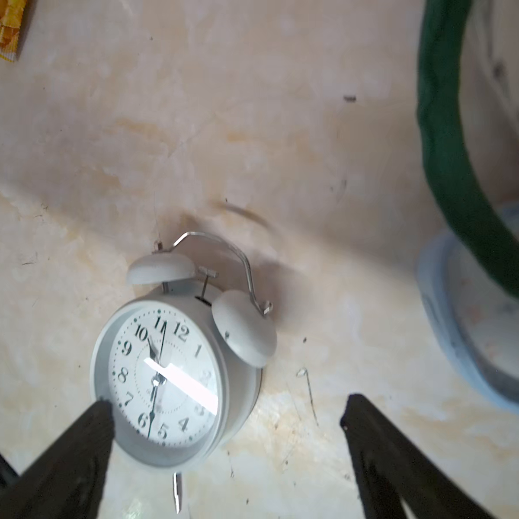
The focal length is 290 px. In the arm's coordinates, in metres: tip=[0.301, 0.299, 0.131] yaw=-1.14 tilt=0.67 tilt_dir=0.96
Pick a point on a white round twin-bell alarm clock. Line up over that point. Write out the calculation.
White round twin-bell alarm clock: pixel (186, 347)
Where the gripper would land: (294, 343)
Gap right in the image ~ -0.062 m
Gap up in the image ~ 0.001 m
Image right, in the arm's axes = (cos(yaw), sin(yaw)) = (cos(-1.14), sin(-1.14)) = (0.418, -0.909)
Image up, in the arm's axes = (-sin(yaw), cos(yaw)) = (0.909, 0.418)
Move = gap right * image right + gap up * image up = -0.062 * (0.418, -0.909) + 0.001 * (0.909, 0.418) = (-0.025, 0.057) m
New position = tip + move = (0.301, 0.299) + (-0.025, 0.057) = (0.276, 0.356) m
Distance to move = sqrt((-0.025)**2 + 0.057**2) = 0.062 m
Lined up before the move (within 0.02 m)? 0.062 >= 0.02, so no
